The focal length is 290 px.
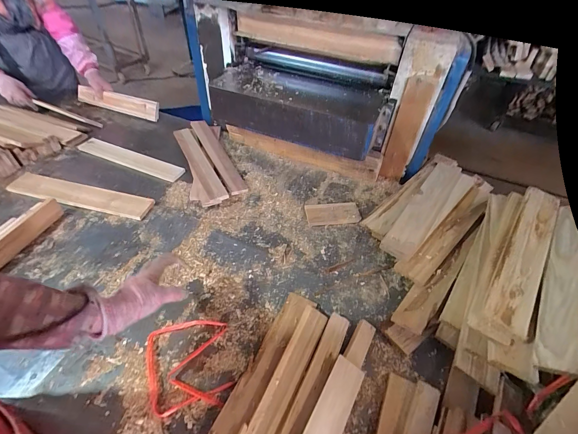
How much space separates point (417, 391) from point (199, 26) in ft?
4.113

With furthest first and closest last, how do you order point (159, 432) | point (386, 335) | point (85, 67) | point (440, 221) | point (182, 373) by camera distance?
point (85, 67), point (440, 221), point (386, 335), point (182, 373), point (159, 432)

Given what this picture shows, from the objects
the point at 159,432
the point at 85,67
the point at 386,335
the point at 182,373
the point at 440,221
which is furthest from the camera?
the point at 85,67

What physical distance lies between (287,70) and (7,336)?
95.2 centimetres

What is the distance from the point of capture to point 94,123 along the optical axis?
117.7cm

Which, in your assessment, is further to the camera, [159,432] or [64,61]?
[64,61]

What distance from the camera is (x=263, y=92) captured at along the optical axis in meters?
0.841

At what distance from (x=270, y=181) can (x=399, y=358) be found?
0.640 m

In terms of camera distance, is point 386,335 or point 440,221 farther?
point 440,221

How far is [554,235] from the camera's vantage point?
67.9 cm

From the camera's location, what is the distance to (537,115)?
84.43 inches

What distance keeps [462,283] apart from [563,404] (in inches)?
11.05

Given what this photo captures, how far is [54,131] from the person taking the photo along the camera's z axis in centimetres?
113.5

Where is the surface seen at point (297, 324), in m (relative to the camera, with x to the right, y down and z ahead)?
(0.019, 0.233, 0.627)

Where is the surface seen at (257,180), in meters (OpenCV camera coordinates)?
(-0.106, -0.125, 0.982)

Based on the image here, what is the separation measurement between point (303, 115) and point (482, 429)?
0.774 m

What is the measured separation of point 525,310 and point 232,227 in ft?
2.276

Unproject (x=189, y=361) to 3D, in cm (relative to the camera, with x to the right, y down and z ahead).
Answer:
(-20.3, 29.4, 58.8)

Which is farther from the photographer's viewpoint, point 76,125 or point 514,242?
point 76,125

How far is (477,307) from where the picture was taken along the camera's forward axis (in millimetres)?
557

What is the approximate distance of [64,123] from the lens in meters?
1.154

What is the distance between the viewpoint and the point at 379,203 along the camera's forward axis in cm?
90.5

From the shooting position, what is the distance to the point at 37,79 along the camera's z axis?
1279 mm
